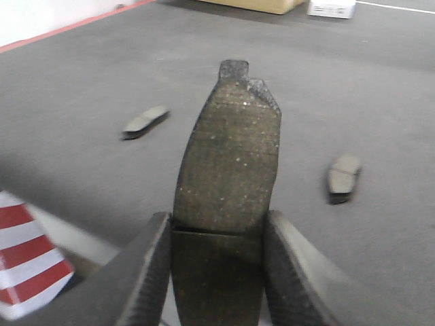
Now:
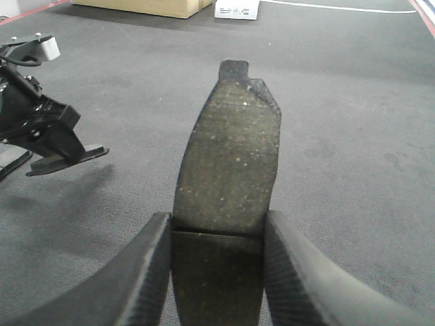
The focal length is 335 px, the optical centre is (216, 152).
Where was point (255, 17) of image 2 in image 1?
[349, 17]
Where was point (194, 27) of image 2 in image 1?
[290, 22]
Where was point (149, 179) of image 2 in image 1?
hidden
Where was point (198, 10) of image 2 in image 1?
[294, 7]
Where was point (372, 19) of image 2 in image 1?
out of view
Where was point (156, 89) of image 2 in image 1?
[261, 72]
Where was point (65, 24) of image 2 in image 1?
[174, 15]
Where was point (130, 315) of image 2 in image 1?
on the gripper
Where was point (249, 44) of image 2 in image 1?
[344, 40]
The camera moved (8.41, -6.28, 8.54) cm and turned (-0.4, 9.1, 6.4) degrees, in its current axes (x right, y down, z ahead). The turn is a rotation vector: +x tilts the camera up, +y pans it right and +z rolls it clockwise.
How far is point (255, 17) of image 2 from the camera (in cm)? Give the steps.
Same point in image 1: (349, 17)
Lens distortion: small
Without the rotation = (349, 17) rotated by (0.4, -9.1, -6.4) degrees = (276, 10)
Parallax in x = 276 - 255 = 21 px
Pixels from centre = 276 - 216 = 60 px
Depth = (focal length * move right - pixels from centre * move ahead) / parallax = (335 * 8.41 - 60 * 8.54) / 21 = (2817.35 - 512.4) / 21 = 2304.95 / 21 = 109.8 cm
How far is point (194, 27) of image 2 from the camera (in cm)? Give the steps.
Same point in image 1: (290, 22)
Lens distortion: small
Without the rotation = (290, 22) rotated by (0.4, -9.1, -6.4) degrees = (221, 17)
Parallax in x = 221 - 194 = 27 px
Pixels from centre = 221 - 216 = 5 px
Depth = (focal length * move right - pixels from centre * move ahead) / parallax = (335 * 8.41 - 5 * 8.54) / 27 = (2817.35 - 42.7) / 27 = 2774.65 / 27 = 102.8 cm
